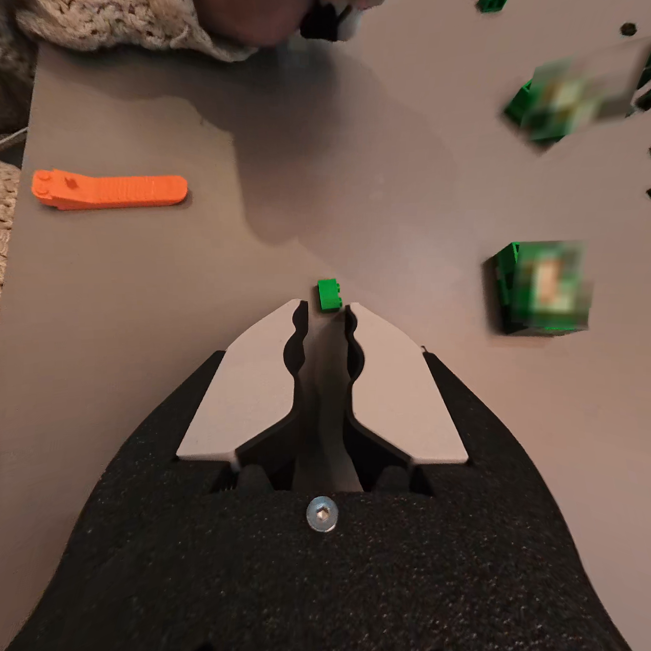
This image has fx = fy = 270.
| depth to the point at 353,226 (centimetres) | 16.0 |
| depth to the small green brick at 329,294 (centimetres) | 14.2 |
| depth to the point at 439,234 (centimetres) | 16.3 |
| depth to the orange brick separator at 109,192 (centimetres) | 14.6 |
